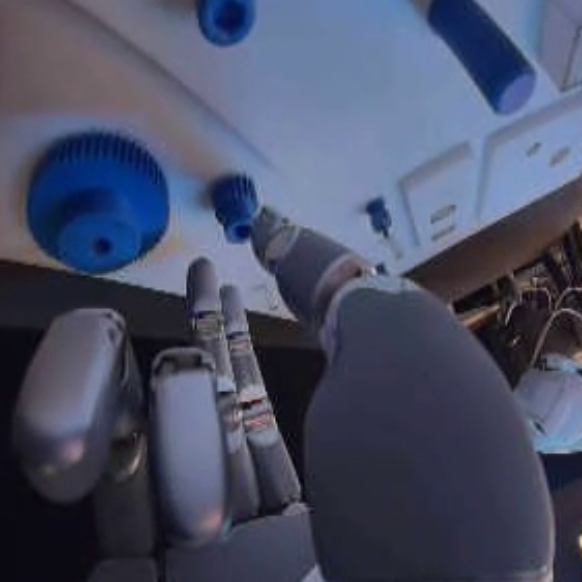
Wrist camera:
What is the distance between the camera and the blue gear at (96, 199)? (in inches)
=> 3.5
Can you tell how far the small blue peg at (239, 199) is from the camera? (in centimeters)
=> 12.9
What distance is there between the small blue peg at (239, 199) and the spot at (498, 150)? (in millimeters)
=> 175
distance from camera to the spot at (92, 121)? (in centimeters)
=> 8.1
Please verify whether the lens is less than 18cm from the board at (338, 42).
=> Yes.
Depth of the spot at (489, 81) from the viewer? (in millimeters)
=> 68
